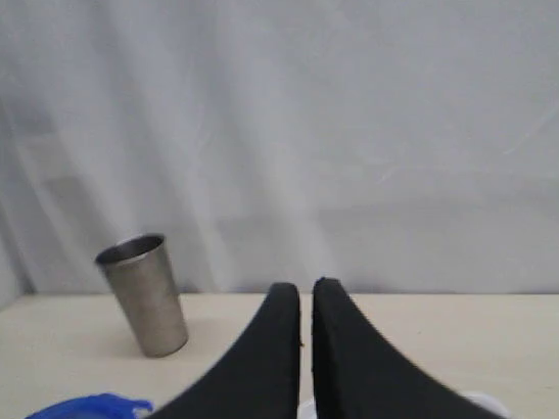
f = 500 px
> what's the real distance point column 445, row 40 to point column 117, row 288
Round it. Reply in plain English.
19 in or so.
> What's the distance to point column 536, row 276 from the camera position? Round it. Reply in plain English.
Roughly 24 in.
> In three-dimensional space, how far apart are point column 345, row 338 and the cup at column 147, row 294? Round it. Reply in plain English.
I get 23 in.
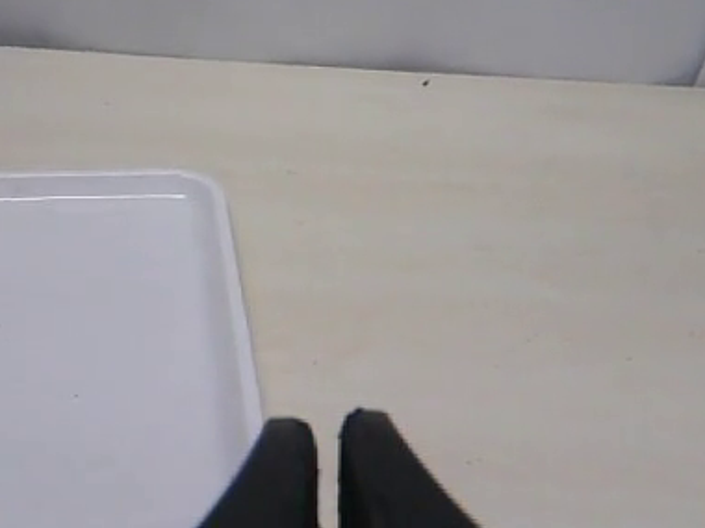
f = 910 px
> what's the real distance point column 620, row 321 to point column 423, row 504
Round it. Reply in plain English.
16 in or so.
> What's the distance to point column 134, row 0 from the camera position? Round it. Reply in plain English.
Roughly 25 in.
> In three-dimensional space, how far apart are point column 665, row 341 and point column 134, row 0? Round it. Reply in plain English.
I get 17 in.
